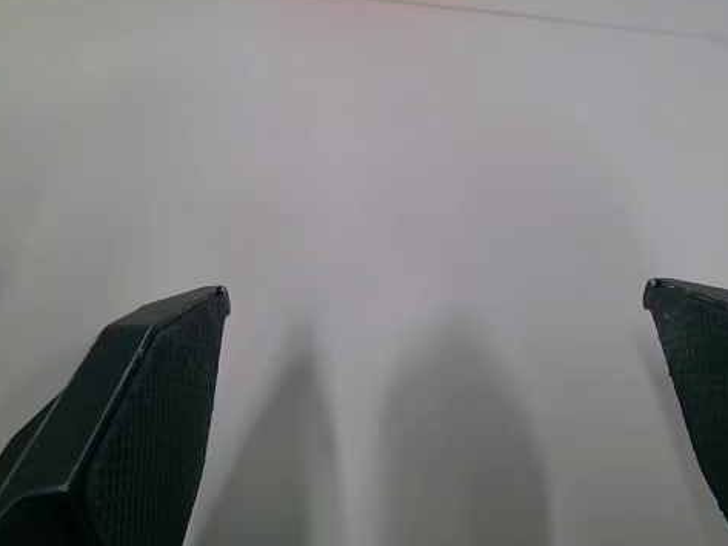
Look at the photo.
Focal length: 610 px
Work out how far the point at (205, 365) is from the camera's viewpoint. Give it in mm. 90mm.
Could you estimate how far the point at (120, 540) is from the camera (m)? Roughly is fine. 0.06m.
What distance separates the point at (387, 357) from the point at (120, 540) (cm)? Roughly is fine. 8cm.
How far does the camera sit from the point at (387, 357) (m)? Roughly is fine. 0.14m.
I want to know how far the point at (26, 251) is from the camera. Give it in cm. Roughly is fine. 16cm.
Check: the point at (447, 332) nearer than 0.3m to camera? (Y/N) Y.
